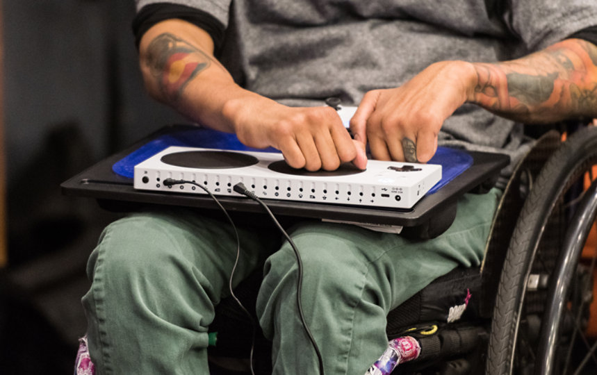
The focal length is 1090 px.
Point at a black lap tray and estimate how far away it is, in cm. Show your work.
Location: (415, 215)
Edge pixels: (64, 187), (491, 177)
Apparent size = sqrt((491 - 64)^2 + (187 - 177)^2) = 427 px
True size ≈ 42.0 cm
Depth = focal length * true size / apparent size = 1090 * 42.0 / 427 = 107.2 cm
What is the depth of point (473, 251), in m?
1.155
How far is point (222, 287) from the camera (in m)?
1.133
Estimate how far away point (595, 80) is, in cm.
127.7
